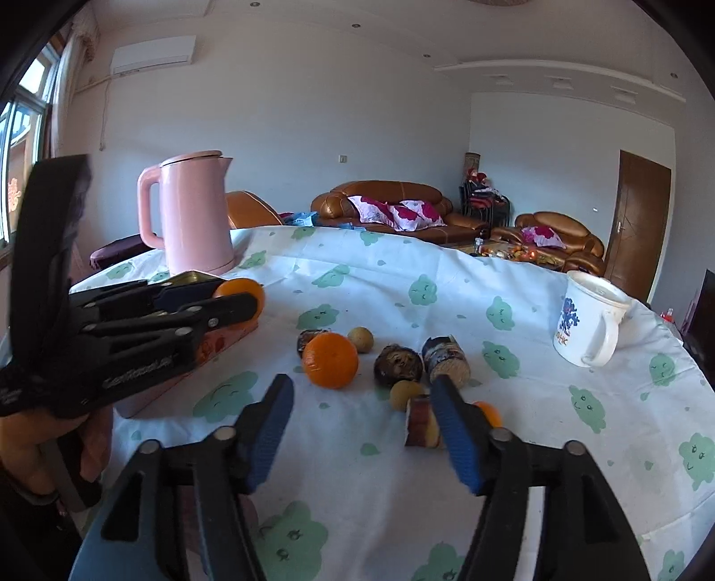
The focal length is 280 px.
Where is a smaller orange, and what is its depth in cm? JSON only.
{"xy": [331, 359], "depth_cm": 21.4}
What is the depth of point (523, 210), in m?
3.466
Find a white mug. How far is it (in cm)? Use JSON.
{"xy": [594, 309], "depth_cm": 22.0}
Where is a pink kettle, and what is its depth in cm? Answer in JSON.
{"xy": [192, 190], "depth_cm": 36.7}
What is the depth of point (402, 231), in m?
2.496
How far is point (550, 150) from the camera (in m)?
2.795
